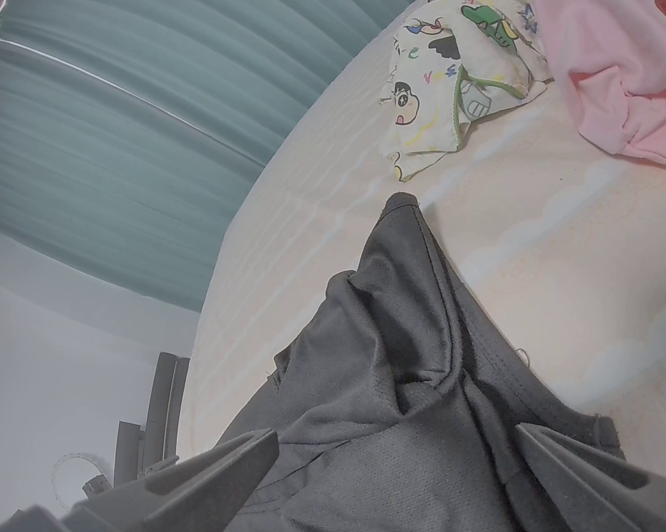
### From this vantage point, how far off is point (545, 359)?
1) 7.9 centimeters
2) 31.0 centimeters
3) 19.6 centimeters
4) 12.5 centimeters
1

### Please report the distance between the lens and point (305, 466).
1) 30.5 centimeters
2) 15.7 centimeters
2

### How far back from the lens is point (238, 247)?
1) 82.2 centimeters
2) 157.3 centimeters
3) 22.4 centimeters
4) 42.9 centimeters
1

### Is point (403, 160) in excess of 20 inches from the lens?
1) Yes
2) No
2

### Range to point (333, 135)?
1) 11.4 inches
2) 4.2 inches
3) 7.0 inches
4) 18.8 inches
4

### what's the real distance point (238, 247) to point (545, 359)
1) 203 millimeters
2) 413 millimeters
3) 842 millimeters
3

